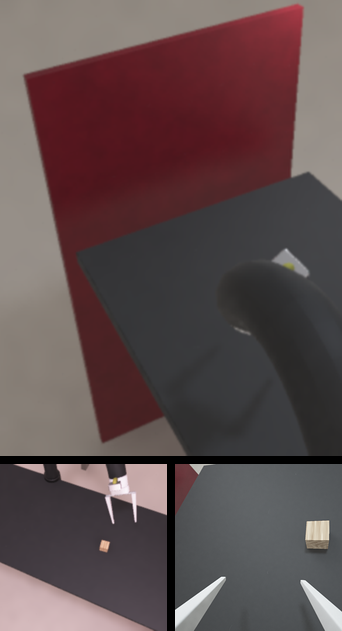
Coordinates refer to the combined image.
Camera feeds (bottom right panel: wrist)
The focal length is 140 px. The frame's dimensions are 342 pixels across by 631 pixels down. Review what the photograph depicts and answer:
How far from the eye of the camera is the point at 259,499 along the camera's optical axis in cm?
35.3

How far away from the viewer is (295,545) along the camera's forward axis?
270 mm

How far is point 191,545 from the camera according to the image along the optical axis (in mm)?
378

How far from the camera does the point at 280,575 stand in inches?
10.15

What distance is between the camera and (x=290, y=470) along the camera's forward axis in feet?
1.160

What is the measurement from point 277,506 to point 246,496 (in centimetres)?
10.1

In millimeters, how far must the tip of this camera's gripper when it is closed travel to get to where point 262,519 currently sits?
185

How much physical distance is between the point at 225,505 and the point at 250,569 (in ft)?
0.670

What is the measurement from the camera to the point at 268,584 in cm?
25.9

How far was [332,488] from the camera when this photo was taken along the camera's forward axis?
288mm

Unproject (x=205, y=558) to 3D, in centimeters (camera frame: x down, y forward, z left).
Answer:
(2.6, 34.2, 12.4)

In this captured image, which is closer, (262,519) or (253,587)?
(253,587)

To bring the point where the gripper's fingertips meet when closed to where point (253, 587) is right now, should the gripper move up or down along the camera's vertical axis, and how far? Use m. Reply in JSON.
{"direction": "down", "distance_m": 0.036}

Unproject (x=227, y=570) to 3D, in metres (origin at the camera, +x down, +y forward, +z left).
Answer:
(0.050, 0.305, 0.066)

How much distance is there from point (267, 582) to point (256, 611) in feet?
0.173

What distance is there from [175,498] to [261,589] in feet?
1.582

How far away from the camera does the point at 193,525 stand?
0.407 m

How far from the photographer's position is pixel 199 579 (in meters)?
0.324

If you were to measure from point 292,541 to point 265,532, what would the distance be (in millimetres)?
67

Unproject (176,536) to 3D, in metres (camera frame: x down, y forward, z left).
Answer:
(-0.031, 0.416, 0.233)

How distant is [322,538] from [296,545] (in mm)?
59
